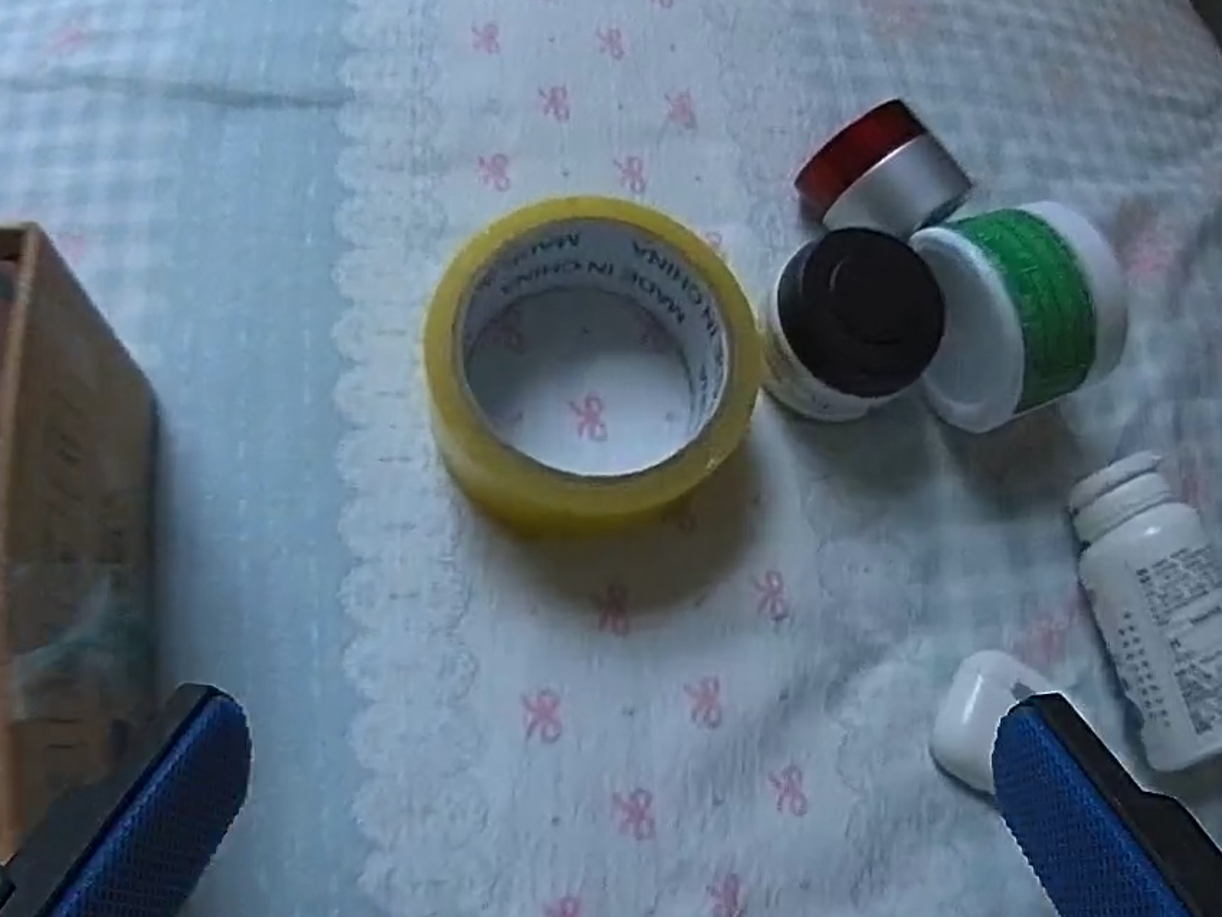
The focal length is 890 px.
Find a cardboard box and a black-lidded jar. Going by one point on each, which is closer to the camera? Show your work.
Cardboard box: pixel (65, 444), depth ≈ 17.7 cm
Black-lidded jar: pixel (852, 324), depth ≈ 25.2 cm
Depths: 17.7 < 25.2
Closer to the camera: cardboard box
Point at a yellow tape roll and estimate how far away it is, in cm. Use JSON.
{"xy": [593, 360], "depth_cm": 28.3}
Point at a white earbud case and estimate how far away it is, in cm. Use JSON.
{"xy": [972, 724], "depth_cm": 25.0}
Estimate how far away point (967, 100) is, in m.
0.344
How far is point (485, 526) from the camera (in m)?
0.260
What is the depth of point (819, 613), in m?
0.267
